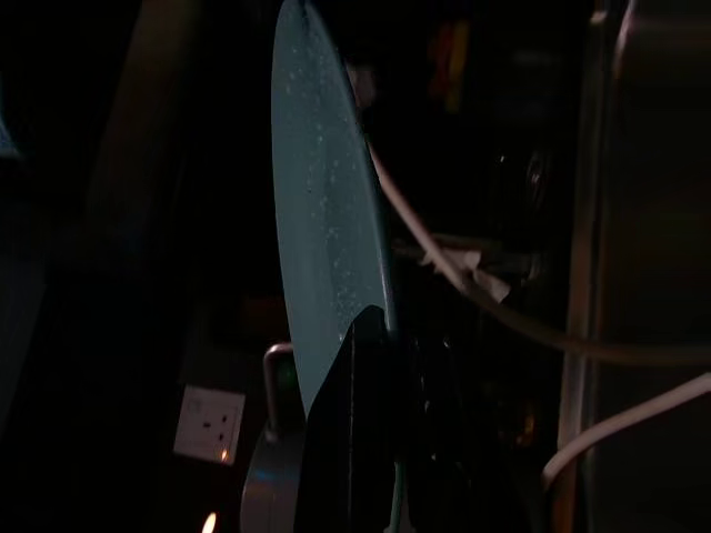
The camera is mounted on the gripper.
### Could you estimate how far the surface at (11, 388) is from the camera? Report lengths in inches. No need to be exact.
23

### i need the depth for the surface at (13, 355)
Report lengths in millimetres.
592

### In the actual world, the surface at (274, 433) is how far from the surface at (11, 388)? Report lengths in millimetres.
439

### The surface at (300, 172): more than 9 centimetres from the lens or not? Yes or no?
yes

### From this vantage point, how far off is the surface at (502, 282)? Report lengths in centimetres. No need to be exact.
45

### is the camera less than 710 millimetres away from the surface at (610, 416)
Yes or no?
yes

